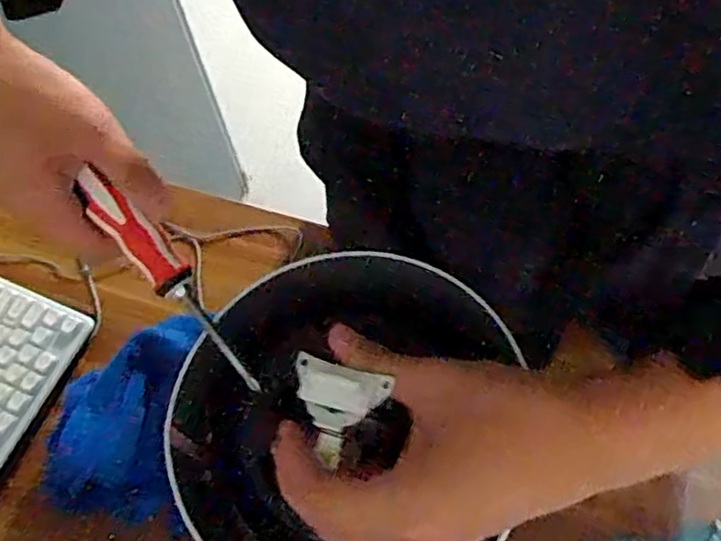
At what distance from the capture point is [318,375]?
0.33 meters

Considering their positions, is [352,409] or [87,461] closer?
[352,409]

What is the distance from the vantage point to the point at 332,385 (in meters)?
0.32

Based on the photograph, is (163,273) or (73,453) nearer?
(163,273)

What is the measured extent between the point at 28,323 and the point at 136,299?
0.331ft

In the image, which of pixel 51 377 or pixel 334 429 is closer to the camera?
pixel 334 429

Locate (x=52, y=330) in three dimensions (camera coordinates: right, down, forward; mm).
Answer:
(-289, 56, 604)

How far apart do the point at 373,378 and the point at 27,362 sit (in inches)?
16.13

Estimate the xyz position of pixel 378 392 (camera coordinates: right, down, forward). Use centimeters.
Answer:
(0.9, 6.0, 31.8)

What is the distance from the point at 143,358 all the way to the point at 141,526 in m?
0.13

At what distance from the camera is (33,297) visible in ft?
2.04

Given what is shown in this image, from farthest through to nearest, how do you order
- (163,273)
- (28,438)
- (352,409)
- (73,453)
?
(28,438) → (73,453) → (163,273) → (352,409)

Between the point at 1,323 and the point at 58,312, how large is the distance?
5.7 cm

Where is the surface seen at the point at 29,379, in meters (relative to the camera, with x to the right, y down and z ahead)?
(-0.297, 0.098, 0.579)

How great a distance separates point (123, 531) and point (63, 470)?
0.07 metres

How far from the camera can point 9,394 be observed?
1.879 feet

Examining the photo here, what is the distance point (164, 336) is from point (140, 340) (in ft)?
0.07

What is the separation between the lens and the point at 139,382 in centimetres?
52.5

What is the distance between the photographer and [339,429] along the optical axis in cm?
32.1

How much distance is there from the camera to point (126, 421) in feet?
1.70

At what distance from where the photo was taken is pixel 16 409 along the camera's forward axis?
57.2 centimetres

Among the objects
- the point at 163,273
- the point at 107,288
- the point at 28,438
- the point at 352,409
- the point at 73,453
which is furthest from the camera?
the point at 107,288

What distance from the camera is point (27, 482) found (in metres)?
0.57
